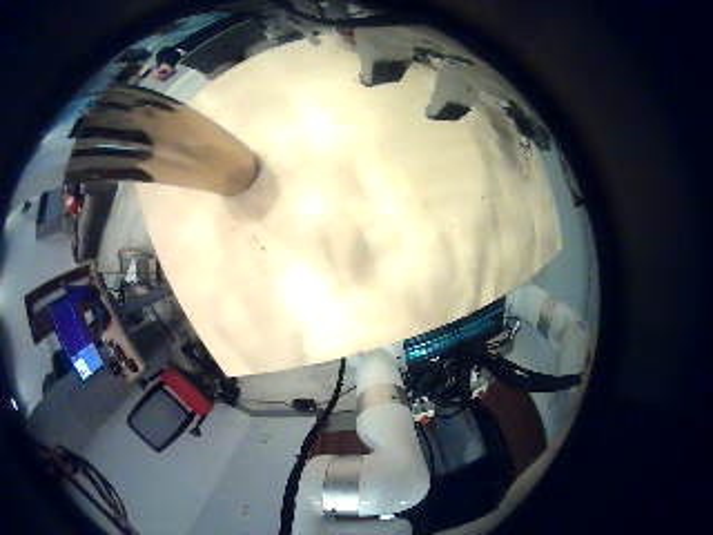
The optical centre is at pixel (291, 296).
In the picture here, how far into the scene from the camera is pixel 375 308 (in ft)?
0.939

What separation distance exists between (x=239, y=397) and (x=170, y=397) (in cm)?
75.3

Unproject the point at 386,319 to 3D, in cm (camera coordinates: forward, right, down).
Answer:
(28.7, 17.4, 4.4)

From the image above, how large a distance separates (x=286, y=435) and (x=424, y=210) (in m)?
1.814

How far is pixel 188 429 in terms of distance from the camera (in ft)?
4.025

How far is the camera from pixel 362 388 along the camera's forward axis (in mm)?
277

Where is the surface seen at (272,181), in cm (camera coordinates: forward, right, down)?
(25.1, -3.7, -19.9)

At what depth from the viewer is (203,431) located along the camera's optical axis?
1316 millimetres

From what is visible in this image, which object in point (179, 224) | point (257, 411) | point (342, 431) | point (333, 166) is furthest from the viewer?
point (257, 411)

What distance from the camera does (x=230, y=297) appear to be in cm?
35.5

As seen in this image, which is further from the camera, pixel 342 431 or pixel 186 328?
pixel 186 328

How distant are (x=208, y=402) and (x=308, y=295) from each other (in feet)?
4.455

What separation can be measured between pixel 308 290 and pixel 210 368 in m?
1.609

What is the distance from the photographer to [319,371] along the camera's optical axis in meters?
1.232

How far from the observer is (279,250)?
0.958ft

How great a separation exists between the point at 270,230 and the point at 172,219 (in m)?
0.264

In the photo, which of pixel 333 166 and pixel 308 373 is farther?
pixel 308 373

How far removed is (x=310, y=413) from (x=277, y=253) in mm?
1708

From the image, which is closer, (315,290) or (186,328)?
(315,290)

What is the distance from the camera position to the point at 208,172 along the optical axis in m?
0.167

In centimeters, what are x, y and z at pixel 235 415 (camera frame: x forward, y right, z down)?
(158.6, -67.6, 136.6)

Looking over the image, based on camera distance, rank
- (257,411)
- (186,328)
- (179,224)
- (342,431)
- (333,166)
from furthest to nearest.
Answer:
(257,411) > (186,328) > (342,431) > (179,224) > (333,166)

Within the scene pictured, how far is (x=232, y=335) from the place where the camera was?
1.294 feet
